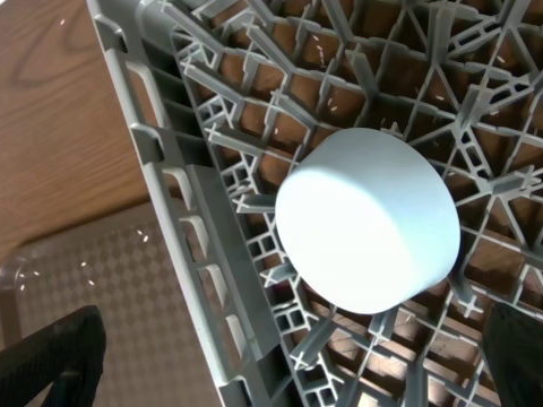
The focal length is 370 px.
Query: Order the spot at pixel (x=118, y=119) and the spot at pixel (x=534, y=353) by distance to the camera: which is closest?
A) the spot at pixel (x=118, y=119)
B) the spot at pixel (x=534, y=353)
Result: B
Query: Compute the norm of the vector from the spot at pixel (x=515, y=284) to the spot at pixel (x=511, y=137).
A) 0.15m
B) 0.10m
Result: B
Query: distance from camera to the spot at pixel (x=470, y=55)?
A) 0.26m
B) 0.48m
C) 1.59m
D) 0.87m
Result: A
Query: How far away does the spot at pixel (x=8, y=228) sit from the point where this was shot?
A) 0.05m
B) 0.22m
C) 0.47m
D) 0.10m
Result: C
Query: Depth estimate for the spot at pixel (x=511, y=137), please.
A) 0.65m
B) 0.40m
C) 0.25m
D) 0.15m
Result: C
